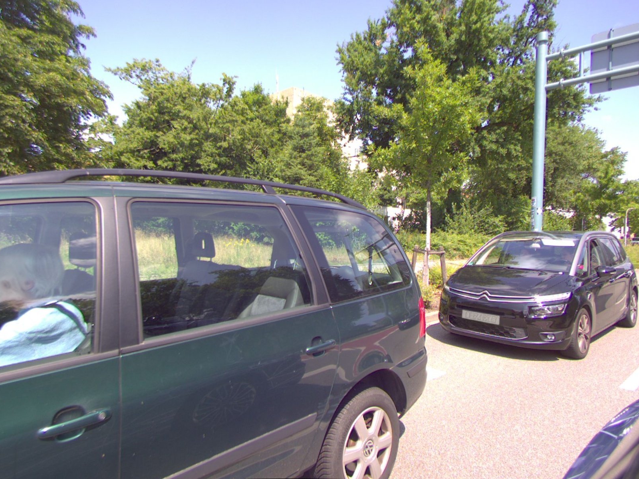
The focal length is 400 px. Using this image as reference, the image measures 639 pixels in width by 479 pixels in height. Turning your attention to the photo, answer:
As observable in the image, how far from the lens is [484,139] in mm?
23899

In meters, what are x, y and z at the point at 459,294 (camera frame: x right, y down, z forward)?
(1.97, 0.76, 5.79)

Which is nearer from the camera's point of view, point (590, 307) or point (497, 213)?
point (590, 307)

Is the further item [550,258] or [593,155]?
[593,155]

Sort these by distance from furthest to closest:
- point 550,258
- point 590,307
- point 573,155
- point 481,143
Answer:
point 573,155, point 481,143, point 550,258, point 590,307

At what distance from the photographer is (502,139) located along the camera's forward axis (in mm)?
24038

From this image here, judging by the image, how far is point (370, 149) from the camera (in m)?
8.67

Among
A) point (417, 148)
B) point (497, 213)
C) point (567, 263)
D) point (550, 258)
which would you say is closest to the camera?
point (567, 263)

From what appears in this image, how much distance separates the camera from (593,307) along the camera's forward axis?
17.9ft

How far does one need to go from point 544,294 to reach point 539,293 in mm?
45

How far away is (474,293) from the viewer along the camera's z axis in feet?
17.9

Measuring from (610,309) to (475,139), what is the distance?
20.1 metres

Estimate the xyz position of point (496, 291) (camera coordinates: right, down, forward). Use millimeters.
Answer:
(2254, 647, 5250)

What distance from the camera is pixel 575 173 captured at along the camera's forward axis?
36184 mm

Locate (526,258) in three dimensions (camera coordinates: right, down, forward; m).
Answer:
(3.57, 0.32, 7.14)

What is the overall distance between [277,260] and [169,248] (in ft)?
6.38

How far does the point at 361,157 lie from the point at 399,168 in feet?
2.97

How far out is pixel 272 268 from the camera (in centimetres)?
347

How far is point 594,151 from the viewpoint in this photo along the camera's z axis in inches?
1477

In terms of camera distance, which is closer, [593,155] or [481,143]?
[481,143]

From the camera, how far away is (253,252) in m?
2.21

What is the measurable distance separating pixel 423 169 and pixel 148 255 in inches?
323

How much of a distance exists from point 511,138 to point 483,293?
856 inches
